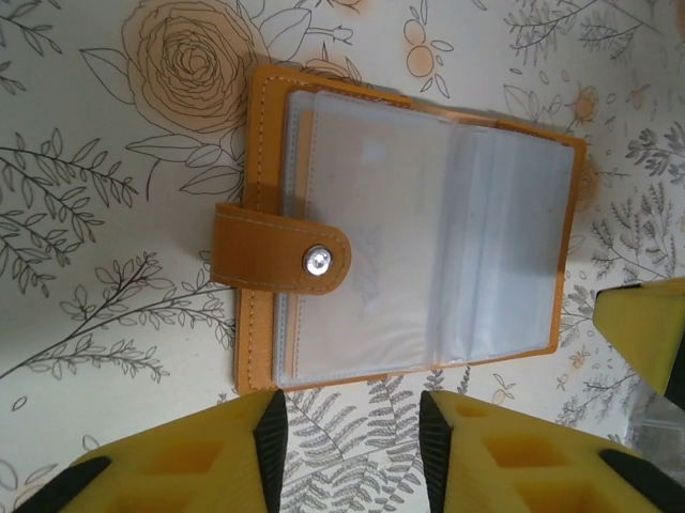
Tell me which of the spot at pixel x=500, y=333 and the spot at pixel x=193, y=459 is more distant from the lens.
the spot at pixel x=500, y=333

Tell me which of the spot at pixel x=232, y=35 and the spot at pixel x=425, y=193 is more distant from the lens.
the spot at pixel x=425, y=193

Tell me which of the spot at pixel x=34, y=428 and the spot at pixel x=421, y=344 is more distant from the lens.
the spot at pixel x=421, y=344

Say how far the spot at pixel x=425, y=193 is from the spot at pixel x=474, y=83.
about 0.056 metres

